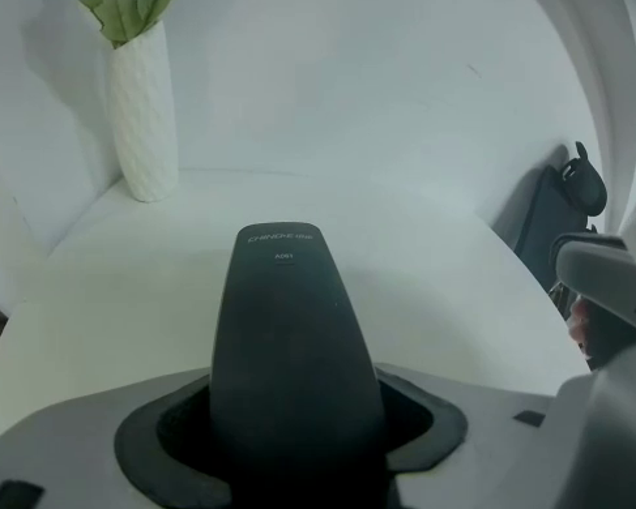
Guess how far the handset at (x=287, y=328) is from the lens. I need it in centimetres.
Answer:
About 8 centimetres.
Which of these two is further from the camera: the spot at (x=280, y=359), the spot at (x=129, y=281)?
Answer:
The spot at (x=129, y=281).
Find the distance between the spot at (x=268, y=260) and the camera. I need it in centimetres.
Answer:
About 10 centimetres.
If you measured from the camera, would the spot at (x=430, y=138) or the spot at (x=146, y=279) be closer?
Answer:
The spot at (x=146, y=279).
What's the distance to the spot at (x=459, y=298) from the camera position (centimetres)?
Answer:
About 22 centimetres.
Along the viewing direction, how far away is the spot at (x=193, y=110) (centimetres)?
Answer:
About 22 centimetres.
Straight-line distance, the spot at (x=268, y=260) to the spot at (x=280, y=359) (centimetres)?
Answer:
About 5 centimetres.
